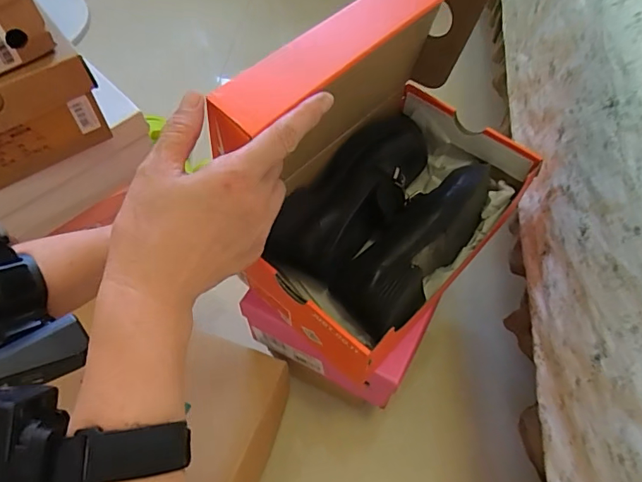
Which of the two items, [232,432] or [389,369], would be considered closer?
[389,369]

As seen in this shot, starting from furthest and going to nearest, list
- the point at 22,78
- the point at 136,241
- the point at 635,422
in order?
the point at 22,78 → the point at 635,422 → the point at 136,241

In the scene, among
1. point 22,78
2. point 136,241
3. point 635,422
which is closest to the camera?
point 136,241

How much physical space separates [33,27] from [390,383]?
18.94 inches

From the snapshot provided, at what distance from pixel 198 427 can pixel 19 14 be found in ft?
1.472

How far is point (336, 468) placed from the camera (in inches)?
38.11

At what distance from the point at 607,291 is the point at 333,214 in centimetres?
25.8

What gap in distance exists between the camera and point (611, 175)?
39.3 cm

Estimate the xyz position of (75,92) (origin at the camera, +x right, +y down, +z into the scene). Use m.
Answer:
(-0.254, -0.153, 0.485)

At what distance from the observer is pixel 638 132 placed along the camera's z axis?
0.375 metres

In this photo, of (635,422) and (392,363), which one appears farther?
(392,363)

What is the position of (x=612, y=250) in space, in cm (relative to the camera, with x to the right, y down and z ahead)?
(23.2, 0.7, 37.4)

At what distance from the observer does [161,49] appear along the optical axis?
1.667 m

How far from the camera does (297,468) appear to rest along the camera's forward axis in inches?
39.10

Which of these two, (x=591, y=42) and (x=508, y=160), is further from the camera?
(x=508, y=160)

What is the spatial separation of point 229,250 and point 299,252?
22.2 cm

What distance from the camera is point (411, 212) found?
0.514 meters

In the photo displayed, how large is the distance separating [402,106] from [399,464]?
0.697 metres

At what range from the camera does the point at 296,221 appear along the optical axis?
1.647 ft

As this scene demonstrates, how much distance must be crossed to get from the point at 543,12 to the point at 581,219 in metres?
0.333

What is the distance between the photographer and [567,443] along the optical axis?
40.6cm

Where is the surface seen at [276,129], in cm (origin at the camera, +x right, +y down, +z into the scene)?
(-2.6, -6.6, 27.7)

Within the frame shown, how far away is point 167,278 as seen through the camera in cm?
25.2
